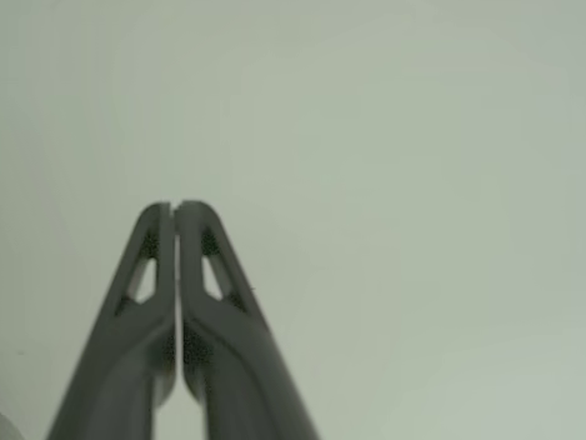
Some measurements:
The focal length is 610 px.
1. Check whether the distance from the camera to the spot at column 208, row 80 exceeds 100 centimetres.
no
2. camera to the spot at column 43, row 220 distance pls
approximately 75.4 centimetres
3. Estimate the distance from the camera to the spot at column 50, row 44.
approximately 62.1 centimetres
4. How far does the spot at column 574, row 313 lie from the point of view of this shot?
approximately 96.8 centimetres
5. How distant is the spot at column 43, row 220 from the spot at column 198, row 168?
approximately 21.9 centimetres
